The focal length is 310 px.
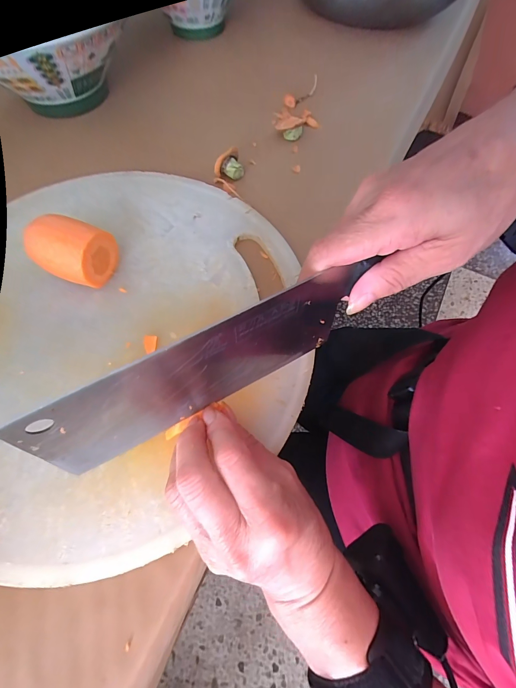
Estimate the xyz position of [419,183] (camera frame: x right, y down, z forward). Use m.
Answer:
(0.071, -0.071, 0.135)

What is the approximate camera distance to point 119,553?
189 millimetres

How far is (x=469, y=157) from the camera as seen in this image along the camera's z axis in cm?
13.5

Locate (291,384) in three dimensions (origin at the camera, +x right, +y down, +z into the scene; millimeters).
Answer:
(25, 31, 235)

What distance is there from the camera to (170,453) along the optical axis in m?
0.212

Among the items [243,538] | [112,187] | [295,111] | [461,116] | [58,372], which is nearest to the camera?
[243,538]

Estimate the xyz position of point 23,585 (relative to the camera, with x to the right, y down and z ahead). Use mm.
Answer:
(-139, 143, 182)

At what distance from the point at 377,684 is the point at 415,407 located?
0.162 m

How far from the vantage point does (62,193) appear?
0.305 m

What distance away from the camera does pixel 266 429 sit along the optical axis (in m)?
0.221

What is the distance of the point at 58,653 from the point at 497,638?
22.4 cm

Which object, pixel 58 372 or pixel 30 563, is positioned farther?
pixel 58 372

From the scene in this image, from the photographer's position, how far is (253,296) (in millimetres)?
266

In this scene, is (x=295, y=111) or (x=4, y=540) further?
(x=295, y=111)

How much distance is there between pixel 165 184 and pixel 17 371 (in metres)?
0.224

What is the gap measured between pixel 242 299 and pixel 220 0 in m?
0.416

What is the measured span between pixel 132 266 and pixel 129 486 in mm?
183

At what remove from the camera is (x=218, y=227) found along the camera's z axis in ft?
0.983

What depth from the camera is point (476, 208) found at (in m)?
0.134

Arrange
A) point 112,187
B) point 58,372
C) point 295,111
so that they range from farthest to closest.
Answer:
point 295,111 > point 112,187 > point 58,372

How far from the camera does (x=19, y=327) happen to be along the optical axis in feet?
0.838

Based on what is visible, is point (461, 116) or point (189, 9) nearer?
point (189, 9)

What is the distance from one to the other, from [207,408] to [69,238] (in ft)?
0.549
